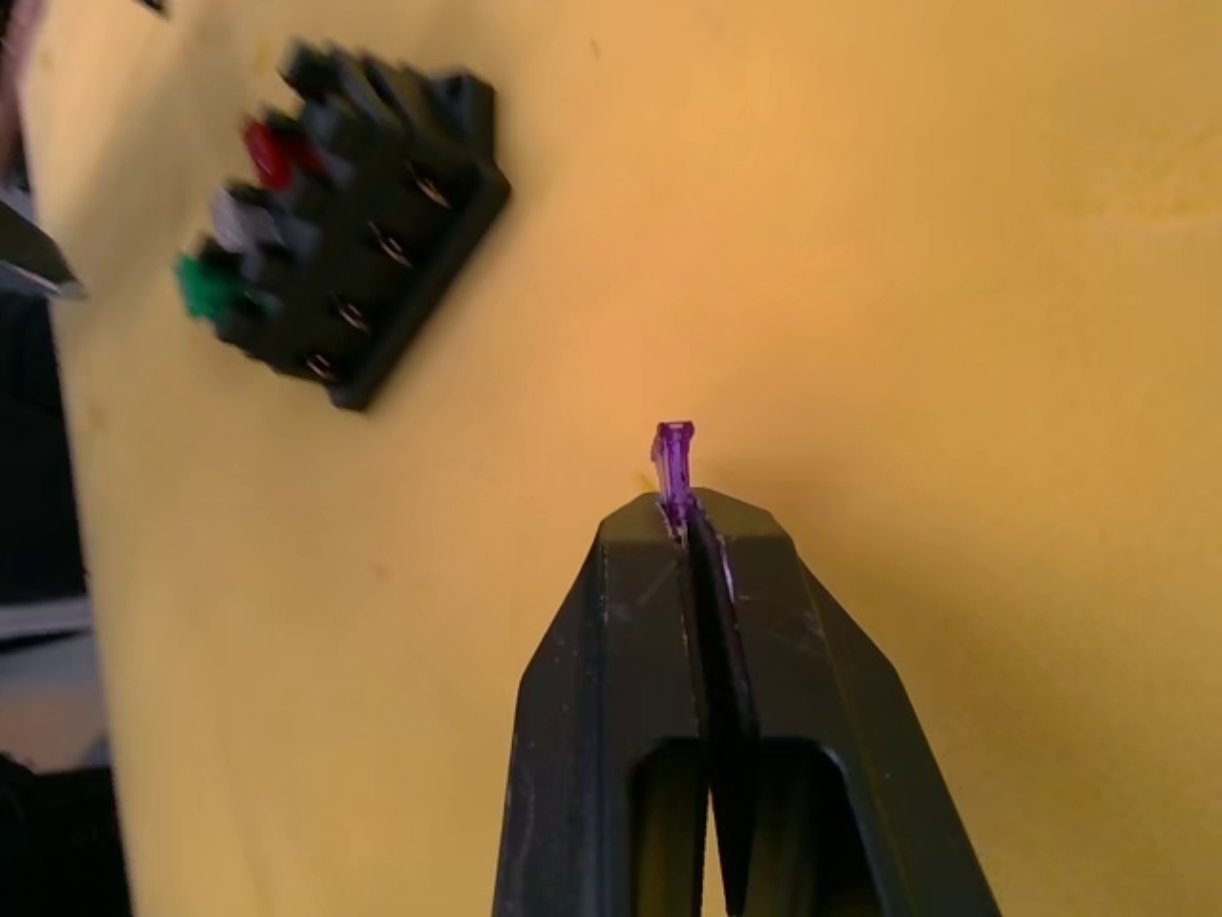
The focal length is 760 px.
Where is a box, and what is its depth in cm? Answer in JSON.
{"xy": [354, 230], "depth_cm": 14.5}
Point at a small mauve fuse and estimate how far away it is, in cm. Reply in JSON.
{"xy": [674, 459], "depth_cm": 10.0}
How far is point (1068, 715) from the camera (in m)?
0.08
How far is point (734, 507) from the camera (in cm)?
9.3
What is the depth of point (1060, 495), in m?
0.08
